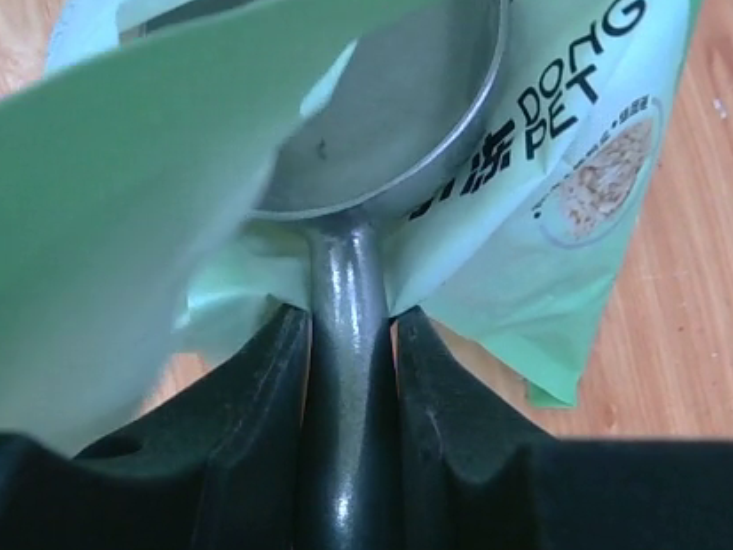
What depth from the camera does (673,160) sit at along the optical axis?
0.291m

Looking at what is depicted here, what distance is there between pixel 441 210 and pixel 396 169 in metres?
0.014

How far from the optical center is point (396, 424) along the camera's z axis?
0.404 ft

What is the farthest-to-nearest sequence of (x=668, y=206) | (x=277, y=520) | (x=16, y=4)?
(x=668, y=206)
(x=16, y=4)
(x=277, y=520)

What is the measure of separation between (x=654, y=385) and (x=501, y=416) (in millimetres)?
231

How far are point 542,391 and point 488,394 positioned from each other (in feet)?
0.640

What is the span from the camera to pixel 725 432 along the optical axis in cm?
30.1

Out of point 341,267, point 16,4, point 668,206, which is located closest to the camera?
point 341,267

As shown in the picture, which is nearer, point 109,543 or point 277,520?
point 109,543

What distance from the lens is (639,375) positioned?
11.45 inches

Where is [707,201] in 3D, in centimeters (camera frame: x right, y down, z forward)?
(14.9, -3.2, 29.6)

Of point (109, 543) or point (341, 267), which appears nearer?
point (109, 543)

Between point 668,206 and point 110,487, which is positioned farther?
point 668,206

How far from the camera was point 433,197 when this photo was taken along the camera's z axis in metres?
0.156

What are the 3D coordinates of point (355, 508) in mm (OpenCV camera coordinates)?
(-2, 37, 112)

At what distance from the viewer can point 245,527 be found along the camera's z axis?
0.270 ft

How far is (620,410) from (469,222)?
0.574 ft

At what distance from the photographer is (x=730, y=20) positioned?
29.6cm

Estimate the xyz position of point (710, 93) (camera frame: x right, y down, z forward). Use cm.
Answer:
(15.2, -8.0, 29.4)

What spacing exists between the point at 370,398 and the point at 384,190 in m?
0.046

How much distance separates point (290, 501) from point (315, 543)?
0.033ft

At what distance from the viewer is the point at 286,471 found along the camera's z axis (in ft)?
0.370

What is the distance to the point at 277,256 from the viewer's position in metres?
0.143
